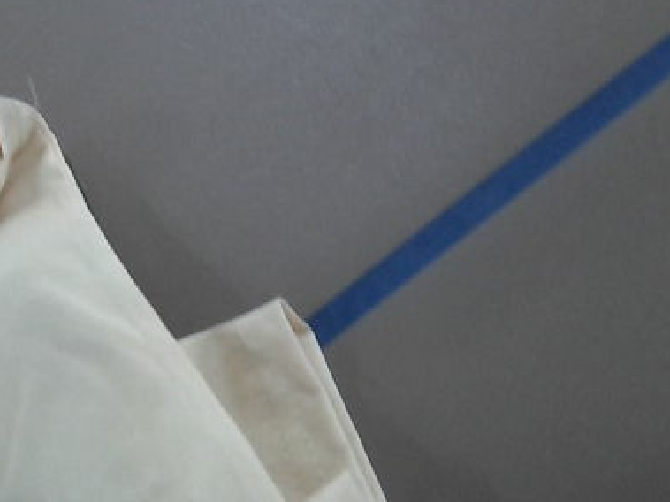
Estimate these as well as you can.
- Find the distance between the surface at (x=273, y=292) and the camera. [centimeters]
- around 24 cm
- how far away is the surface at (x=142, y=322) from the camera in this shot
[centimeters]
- around 23 cm
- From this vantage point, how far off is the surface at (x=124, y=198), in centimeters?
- around 26 cm
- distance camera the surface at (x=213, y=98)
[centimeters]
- around 26 cm
